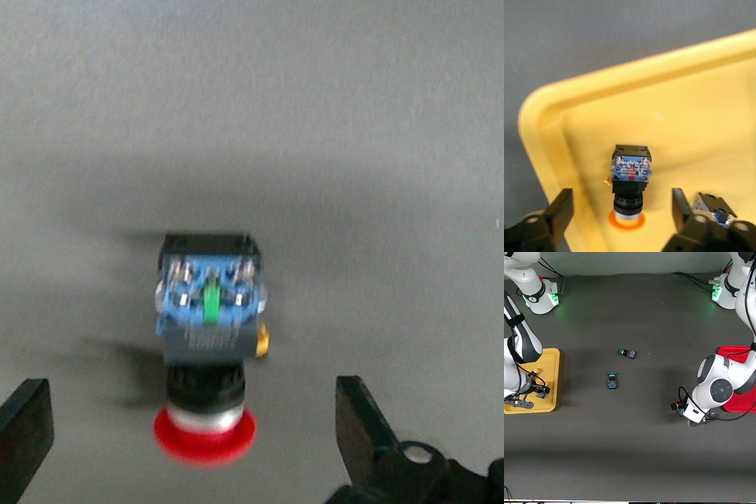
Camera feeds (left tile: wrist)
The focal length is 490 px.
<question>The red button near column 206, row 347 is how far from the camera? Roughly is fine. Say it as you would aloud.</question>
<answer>Sixteen centimetres.</answer>
